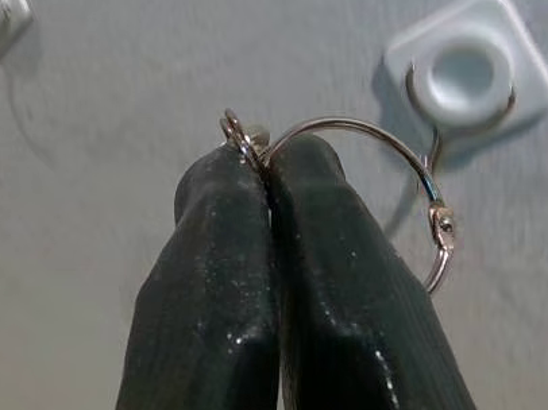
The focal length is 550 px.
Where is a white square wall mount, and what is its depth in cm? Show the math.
Location: (474, 60)
Edges: (435, 12), (503, 135)
Apparent size = sqrt((503 - 435)**2 + (135 - 12)**2) = 141 px
Real size ~ 4.0 cm
Distance from the camera = focal length * real size / apparent size = 550 * 4.0 / 141 = 15.6 cm
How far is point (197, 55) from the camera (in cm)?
21.4
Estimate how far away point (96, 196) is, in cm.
26.0
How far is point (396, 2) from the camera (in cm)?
16.6
